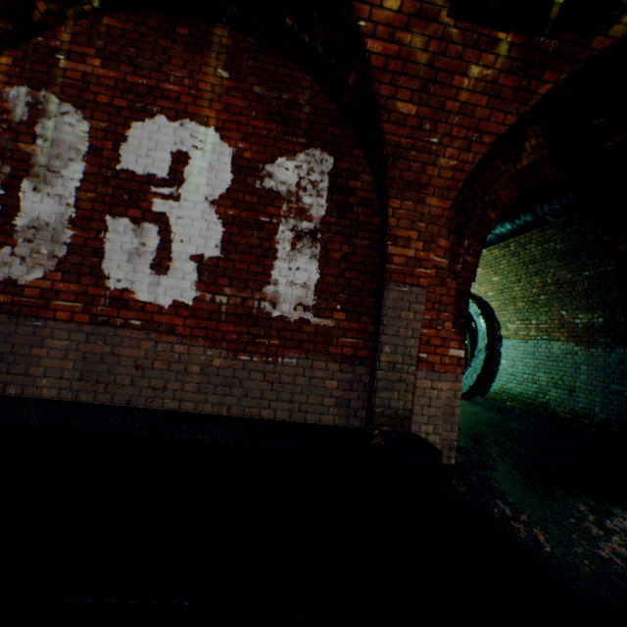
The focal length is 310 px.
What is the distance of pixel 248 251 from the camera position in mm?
3281

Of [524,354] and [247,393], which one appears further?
[524,354]

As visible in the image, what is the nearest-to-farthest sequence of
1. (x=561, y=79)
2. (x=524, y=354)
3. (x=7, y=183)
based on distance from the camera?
1. (x=561, y=79)
2. (x=7, y=183)
3. (x=524, y=354)

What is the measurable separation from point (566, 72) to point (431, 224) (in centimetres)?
165

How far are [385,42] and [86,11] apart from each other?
3008 millimetres

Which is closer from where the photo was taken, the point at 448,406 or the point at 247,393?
the point at 247,393

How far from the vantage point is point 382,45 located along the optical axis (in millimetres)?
2658

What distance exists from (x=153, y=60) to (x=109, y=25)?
1.76 ft

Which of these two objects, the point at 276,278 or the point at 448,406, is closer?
the point at 276,278

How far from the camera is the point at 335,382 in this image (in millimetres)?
3336

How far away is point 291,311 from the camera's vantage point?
331 cm

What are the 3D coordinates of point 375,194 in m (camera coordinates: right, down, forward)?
(0.70, -1.33, 3.51)

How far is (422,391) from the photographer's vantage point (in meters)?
3.36

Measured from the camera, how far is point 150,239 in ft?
10.3

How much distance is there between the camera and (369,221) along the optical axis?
348cm

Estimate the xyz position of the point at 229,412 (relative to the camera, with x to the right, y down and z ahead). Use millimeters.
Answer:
(-847, 1006, 3172)

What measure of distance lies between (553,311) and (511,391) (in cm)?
223

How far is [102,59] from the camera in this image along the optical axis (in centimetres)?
318

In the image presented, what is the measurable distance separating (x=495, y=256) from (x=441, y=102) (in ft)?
19.7

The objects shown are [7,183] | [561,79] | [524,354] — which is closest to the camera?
[561,79]

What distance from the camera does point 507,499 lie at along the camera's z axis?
13.6ft

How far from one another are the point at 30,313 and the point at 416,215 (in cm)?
390

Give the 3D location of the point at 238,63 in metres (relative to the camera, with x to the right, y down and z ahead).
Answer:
(-0.81, -2.69, 3.37)
